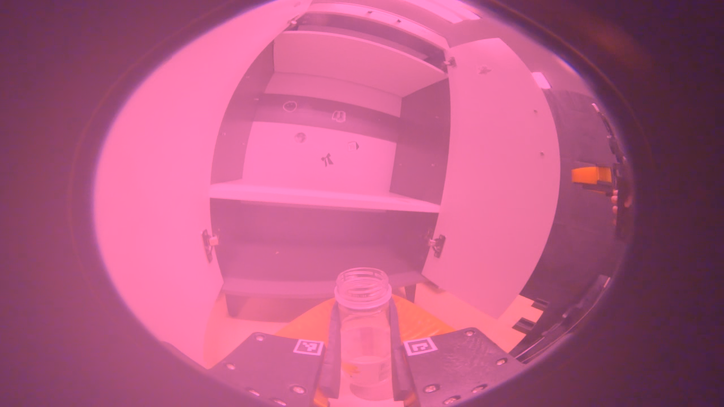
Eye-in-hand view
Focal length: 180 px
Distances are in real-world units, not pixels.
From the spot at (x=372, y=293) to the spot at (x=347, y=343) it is 4 cm.
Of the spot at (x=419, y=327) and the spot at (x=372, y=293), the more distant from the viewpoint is the spot at (x=372, y=293).
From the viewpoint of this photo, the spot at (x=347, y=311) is 10 cm away.
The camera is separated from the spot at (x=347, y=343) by 8 cm.
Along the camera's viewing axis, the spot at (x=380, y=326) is 9 cm out.
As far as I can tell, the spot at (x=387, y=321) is 10 cm from the camera.
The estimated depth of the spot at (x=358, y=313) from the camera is 10 cm.
